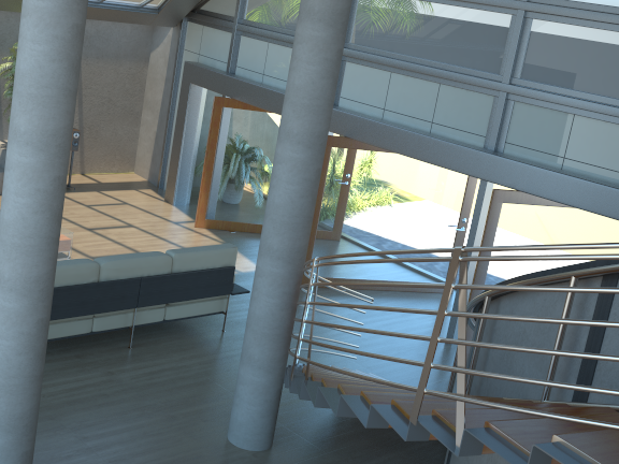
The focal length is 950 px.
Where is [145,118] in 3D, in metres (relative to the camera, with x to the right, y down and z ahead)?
(-2.87, -1.99, 16.48)

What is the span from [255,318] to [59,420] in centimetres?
181

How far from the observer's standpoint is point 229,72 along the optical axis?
1407 cm

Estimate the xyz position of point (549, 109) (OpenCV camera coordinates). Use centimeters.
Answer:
(250, -129, 1018)

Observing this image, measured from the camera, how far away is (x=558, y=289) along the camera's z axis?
3.46 metres

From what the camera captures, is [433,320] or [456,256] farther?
[433,320]

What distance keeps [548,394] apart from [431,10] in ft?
22.2

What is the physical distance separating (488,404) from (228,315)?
7.17 meters

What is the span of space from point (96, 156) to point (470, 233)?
25.2 feet

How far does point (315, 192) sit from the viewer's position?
24.2 ft

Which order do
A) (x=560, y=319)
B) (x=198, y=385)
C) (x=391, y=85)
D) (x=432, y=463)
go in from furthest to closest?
(x=391, y=85)
(x=198, y=385)
(x=432, y=463)
(x=560, y=319)

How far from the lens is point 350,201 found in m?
12.1

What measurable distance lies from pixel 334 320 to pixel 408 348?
3.12 feet

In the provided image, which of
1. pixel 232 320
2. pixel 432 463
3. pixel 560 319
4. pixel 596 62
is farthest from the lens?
pixel 232 320

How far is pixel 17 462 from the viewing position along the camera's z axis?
19.9 feet

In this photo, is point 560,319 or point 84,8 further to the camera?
point 84,8

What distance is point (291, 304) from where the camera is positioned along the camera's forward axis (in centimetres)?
758

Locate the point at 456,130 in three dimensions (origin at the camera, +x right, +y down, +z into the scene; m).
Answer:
(1.66, -1.16, 10.98)

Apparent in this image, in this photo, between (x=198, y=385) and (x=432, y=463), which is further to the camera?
(x=198, y=385)

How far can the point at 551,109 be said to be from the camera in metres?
10.1

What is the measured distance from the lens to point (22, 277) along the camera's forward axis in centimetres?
570

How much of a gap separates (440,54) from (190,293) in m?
4.06

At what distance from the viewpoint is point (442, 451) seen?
27.9 ft
